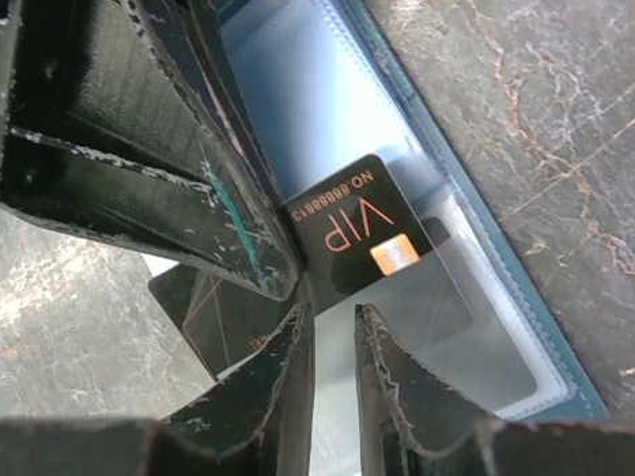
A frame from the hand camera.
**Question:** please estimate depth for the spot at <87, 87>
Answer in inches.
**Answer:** 5.7 inches.

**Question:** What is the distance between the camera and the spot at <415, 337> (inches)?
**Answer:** 6.7 inches.

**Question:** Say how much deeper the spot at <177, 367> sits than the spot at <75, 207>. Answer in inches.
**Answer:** 1.9 inches.

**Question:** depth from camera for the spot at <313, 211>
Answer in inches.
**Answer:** 6.3 inches.

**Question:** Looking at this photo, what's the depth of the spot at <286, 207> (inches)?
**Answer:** 6.4 inches.

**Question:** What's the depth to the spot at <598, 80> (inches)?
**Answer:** 5.6 inches.

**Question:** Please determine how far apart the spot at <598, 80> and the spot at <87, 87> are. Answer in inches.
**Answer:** 4.9 inches.

